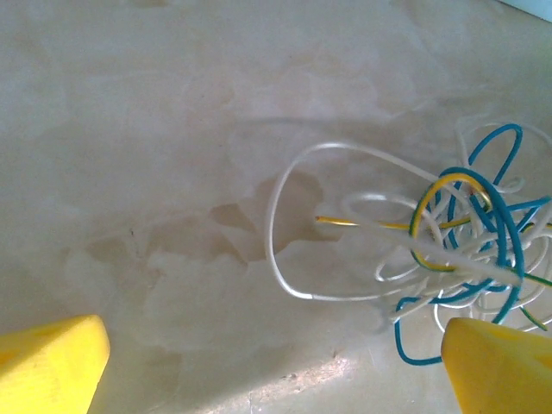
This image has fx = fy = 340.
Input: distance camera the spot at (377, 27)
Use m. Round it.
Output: Roughly 0.13 m.
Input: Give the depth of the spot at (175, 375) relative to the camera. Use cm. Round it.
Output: I'd say 10 cm.
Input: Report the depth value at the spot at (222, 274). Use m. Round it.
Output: About 0.11 m.
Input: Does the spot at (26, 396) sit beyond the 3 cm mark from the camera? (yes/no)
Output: yes
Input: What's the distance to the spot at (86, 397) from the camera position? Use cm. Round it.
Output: That's 9 cm.
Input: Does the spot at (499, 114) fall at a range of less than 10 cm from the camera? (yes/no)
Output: no
